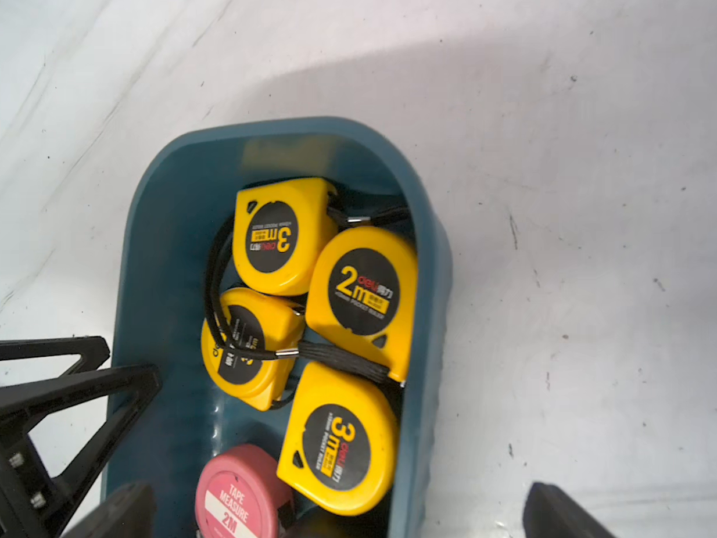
(1) Should the end effector go left or right so it's aligned with the salmon-red round plastic tape measure located at (244, 499)?
Solution: Left.
(2) How far is it, along the gripper's heading, from the fingertips to the yellow tape measure located at (337, 463)? No need to be exact.
Solution: ~6cm.
(3) depth of the salmon-red round plastic tape measure located at (244, 499)
No need to be exact.
Solution: ~20cm.
